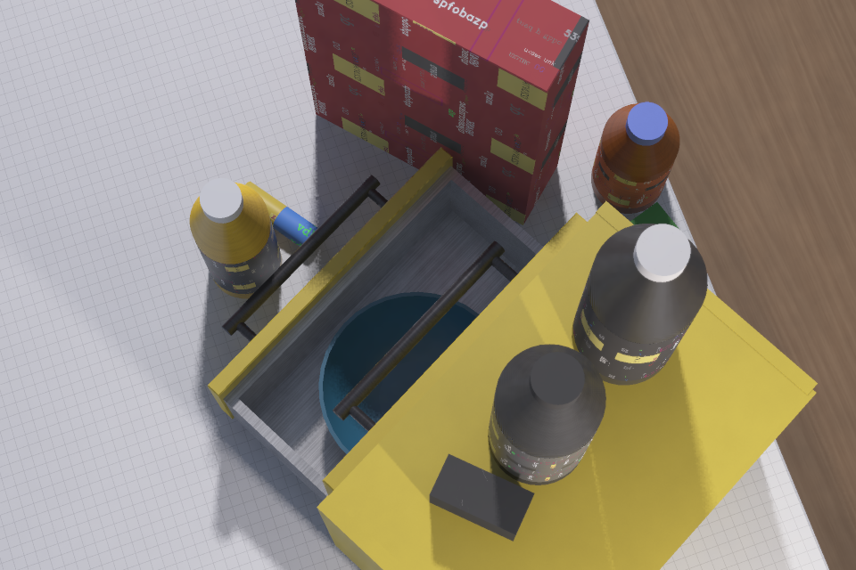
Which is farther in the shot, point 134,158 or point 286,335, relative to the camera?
point 134,158

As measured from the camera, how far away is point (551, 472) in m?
1.073

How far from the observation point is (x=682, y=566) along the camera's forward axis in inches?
52.57

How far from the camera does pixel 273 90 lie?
1.436m

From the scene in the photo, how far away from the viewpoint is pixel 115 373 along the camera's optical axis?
1.375 metres

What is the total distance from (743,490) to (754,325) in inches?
27.72

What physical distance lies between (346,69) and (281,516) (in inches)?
13.83

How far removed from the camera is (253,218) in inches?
49.66

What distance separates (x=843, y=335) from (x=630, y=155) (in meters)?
0.813

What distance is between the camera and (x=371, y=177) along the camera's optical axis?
1350 millimetres

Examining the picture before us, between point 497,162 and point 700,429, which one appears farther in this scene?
point 497,162

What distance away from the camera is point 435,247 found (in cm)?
138.7

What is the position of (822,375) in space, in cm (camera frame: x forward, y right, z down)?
(201.6, 46.1, 10.6)

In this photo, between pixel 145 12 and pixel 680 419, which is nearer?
pixel 680 419

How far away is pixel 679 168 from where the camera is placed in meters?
2.081

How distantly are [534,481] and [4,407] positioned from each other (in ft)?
1.580

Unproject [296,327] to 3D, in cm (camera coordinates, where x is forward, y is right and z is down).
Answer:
(129.4, -9.9, 3.2)
